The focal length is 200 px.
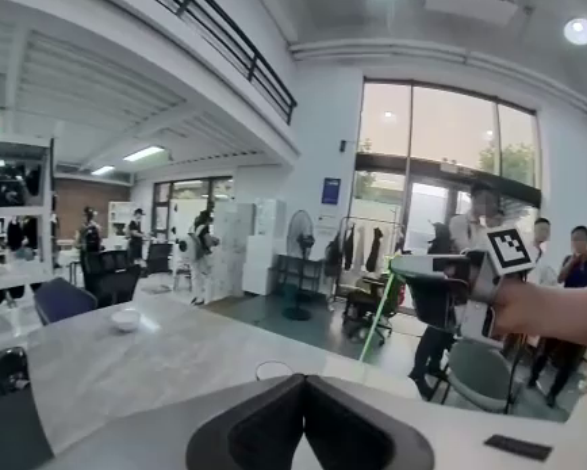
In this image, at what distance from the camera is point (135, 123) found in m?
2.709

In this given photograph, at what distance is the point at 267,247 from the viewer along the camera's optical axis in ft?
11.288

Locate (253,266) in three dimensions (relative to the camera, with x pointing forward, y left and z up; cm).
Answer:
(349.2, 69.8, -52.9)

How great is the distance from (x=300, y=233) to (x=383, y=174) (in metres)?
2.062

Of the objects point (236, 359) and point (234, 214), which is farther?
point (234, 214)

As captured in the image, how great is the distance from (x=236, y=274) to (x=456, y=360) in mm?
3494

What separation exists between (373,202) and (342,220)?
68.7 cm

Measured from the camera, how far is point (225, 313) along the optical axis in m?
2.603

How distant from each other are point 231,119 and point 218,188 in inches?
105.60

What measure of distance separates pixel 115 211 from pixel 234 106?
4914 millimetres

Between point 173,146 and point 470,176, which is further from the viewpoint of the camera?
point 173,146

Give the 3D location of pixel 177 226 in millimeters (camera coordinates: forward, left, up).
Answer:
(5229, 3130, 308)

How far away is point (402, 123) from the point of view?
11.294ft

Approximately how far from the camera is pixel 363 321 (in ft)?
8.404

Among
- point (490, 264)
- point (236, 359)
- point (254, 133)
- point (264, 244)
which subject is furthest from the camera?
point (264, 244)

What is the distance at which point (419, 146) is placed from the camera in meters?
3.300

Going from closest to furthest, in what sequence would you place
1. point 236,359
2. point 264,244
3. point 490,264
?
point 490,264, point 236,359, point 264,244

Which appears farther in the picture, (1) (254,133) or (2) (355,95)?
(2) (355,95)

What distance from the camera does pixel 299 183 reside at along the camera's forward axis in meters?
3.810

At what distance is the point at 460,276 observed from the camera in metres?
0.220

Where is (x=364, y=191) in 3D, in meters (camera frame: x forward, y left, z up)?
(3.644, -1.277, 0.816)

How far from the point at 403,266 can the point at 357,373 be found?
1.410 ft

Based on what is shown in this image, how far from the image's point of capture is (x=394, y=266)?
27.3 cm
